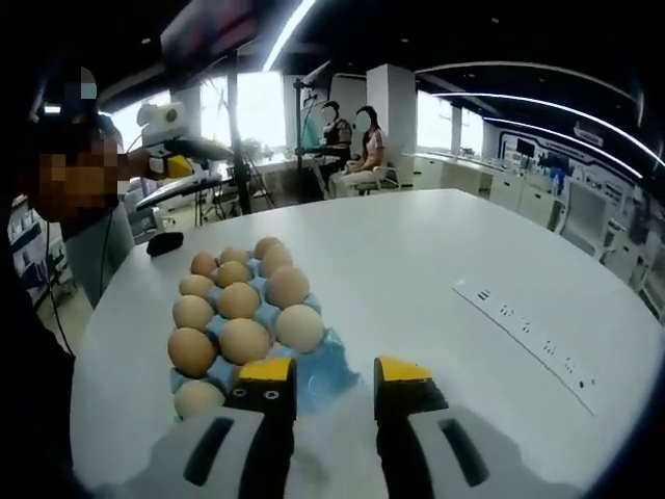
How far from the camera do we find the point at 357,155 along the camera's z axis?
2.315 m

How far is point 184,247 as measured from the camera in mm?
380

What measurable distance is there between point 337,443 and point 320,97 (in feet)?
5.673

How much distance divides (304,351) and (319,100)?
1.664m

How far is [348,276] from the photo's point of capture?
29.2 centimetres

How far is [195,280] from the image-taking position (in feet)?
0.655

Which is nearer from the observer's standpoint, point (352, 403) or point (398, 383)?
point (398, 383)

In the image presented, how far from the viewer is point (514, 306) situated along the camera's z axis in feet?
0.702

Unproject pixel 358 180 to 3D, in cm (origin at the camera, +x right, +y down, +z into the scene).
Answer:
(20.9, -67.6, 187.4)

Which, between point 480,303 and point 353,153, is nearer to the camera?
point 480,303

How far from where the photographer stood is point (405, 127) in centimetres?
354.4

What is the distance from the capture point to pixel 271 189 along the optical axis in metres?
2.320

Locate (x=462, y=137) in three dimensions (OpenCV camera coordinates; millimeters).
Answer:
(3681, -3414, 4861)

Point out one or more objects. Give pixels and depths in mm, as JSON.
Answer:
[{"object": "pale tan egg", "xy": [299, 326], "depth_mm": 156}, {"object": "blue moulded egg tray", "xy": [324, 366], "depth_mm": 148}]

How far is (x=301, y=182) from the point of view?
2.024 meters

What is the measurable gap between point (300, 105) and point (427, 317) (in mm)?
1884

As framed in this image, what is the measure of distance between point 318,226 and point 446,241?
10.08 inches

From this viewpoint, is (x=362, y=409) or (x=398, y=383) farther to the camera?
(x=362, y=409)
